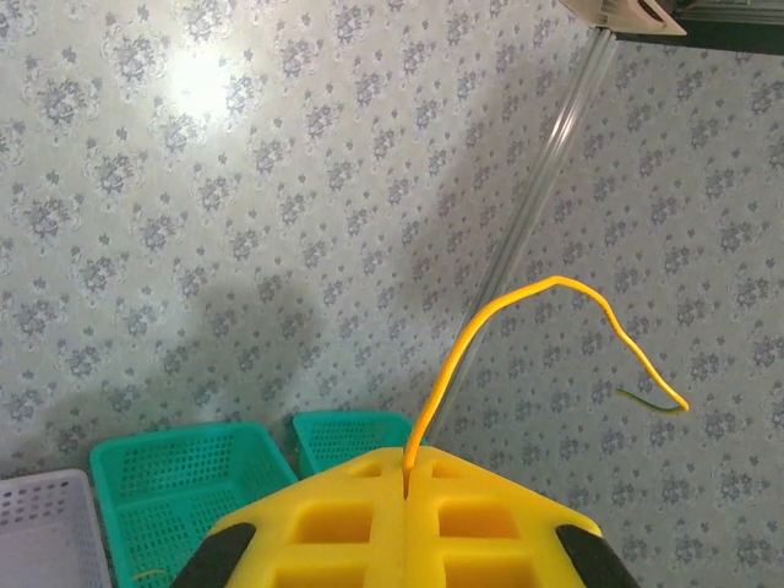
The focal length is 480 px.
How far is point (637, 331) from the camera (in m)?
0.813
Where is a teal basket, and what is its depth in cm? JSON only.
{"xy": [164, 483], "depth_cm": 74.8}
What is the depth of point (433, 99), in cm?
75.3
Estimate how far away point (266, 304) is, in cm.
75.5
